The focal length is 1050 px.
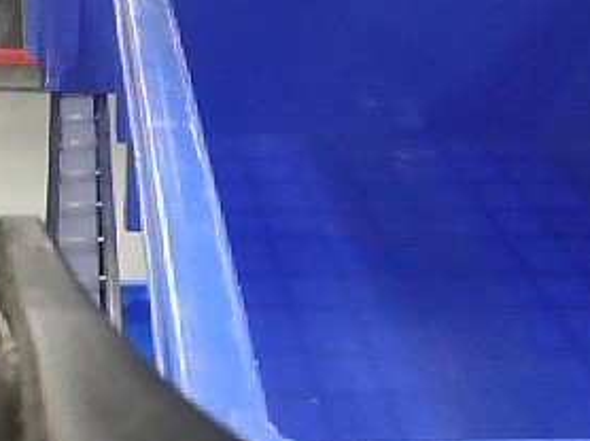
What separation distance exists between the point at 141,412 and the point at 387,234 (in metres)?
0.50

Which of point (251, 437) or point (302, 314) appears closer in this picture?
point (251, 437)

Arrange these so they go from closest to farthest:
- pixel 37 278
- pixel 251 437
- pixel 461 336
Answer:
pixel 37 278
pixel 251 437
pixel 461 336

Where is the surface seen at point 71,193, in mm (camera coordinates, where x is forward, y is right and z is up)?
(612, -132, 16)

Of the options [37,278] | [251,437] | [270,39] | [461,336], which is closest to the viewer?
[37,278]

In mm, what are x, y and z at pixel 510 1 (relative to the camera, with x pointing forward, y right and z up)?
(636, 123, 128)

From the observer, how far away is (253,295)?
50.8cm

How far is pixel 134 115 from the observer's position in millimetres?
319

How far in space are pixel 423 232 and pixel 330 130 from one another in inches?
4.06

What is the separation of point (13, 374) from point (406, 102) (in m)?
0.58

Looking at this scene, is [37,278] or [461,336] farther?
[461,336]

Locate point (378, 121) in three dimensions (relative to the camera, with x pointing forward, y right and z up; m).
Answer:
(0.653, 0.050, 0.060)

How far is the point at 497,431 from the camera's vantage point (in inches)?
17.59

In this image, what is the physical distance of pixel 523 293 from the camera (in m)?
0.54

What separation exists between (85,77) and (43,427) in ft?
2.11

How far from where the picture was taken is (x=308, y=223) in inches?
22.57

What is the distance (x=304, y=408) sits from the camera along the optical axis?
44.6cm

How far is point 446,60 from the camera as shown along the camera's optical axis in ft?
2.13

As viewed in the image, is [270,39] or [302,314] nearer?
[302,314]

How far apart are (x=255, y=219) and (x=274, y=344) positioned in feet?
0.36

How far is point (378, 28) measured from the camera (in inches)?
24.99

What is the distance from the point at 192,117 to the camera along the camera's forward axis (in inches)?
11.96

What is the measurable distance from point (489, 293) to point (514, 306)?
1.3 cm
